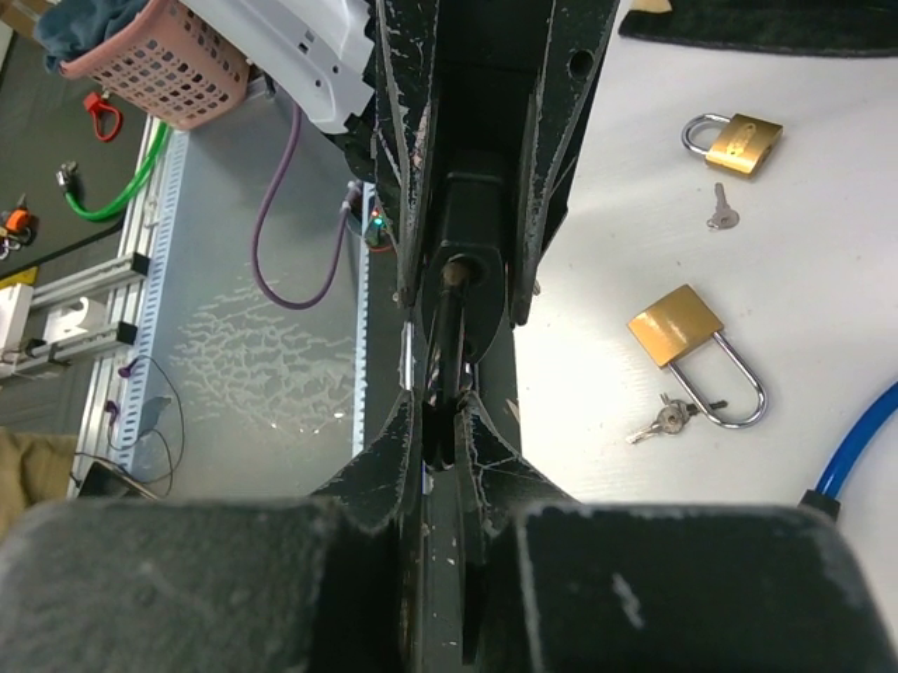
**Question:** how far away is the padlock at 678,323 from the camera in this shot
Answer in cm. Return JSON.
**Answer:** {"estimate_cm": 42}

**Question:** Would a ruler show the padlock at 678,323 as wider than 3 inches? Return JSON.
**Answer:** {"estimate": false}

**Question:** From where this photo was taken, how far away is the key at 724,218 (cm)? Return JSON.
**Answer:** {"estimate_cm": 45}

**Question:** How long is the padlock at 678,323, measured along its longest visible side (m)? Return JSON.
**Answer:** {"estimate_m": 0.11}

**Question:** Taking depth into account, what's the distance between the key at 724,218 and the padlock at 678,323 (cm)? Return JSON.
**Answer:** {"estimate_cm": 10}

